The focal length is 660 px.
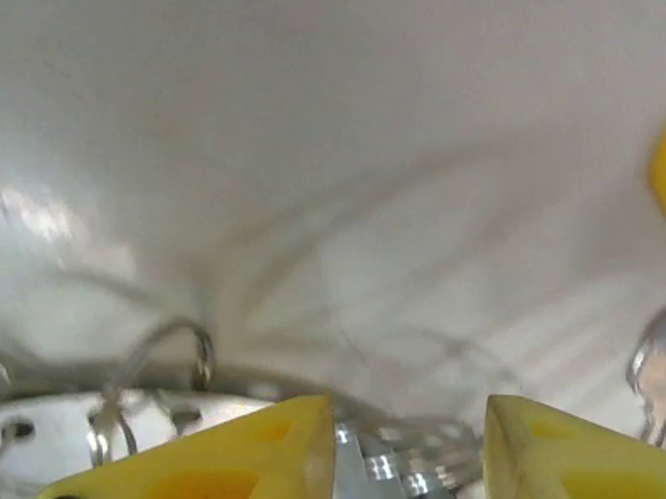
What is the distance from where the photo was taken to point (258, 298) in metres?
0.10

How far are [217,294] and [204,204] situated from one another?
0.01 meters

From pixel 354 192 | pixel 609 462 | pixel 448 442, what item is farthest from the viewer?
pixel 448 442

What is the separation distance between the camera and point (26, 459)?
0.356 ft

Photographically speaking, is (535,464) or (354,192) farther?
(354,192)

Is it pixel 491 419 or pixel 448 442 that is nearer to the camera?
pixel 491 419

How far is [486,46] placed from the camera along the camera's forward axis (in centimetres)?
8.3

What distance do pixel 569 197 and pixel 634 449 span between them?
0.04 m

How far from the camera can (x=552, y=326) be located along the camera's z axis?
11.0cm

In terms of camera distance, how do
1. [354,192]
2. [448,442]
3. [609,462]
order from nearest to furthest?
[609,462] → [354,192] → [448,442]

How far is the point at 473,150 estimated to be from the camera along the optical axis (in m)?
0.09

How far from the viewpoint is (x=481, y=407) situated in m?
0.12

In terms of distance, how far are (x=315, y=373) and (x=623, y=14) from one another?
0.07 m

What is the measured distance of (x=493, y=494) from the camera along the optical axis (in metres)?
0.09

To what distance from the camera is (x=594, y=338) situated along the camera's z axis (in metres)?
0.11

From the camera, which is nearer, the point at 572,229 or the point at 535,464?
the point at 535,464

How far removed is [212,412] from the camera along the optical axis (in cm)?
10.6

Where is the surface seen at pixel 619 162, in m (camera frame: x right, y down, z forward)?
(0.043, -0.013, 0.095)

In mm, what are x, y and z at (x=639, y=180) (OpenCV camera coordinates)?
(48, -11, 97)

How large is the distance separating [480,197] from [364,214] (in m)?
0.02

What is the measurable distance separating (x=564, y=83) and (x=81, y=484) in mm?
76

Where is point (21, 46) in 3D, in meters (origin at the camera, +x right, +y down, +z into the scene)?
(-0.035, -0.023, 0.077)
